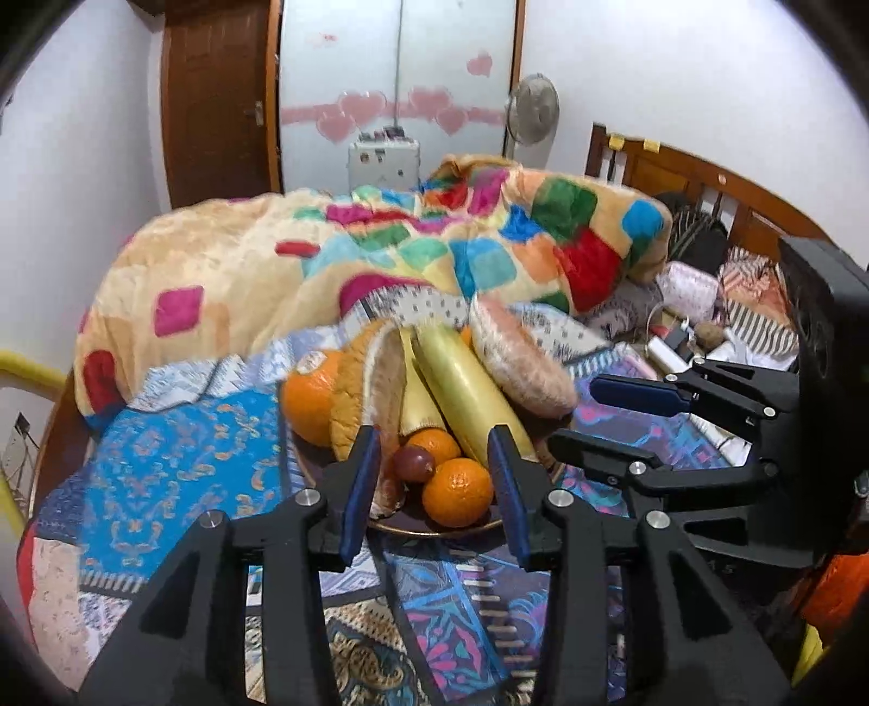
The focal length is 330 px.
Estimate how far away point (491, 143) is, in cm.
188.4
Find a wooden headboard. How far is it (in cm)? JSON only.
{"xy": [656, 168], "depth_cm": 103.1}
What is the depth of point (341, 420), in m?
0.151
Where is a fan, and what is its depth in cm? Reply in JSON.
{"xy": [532, 103], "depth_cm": 132.5}
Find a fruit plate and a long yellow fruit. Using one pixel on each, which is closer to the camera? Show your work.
Fruit plate: at (411, 521), depth ≈ 16.0 cm
Long yellow fruit: at (468, 398), depth ≈ 18.8 cm
Depths: 16.0 < 18.8
Closer to the camera: fruit plate
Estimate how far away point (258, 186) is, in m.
1.993
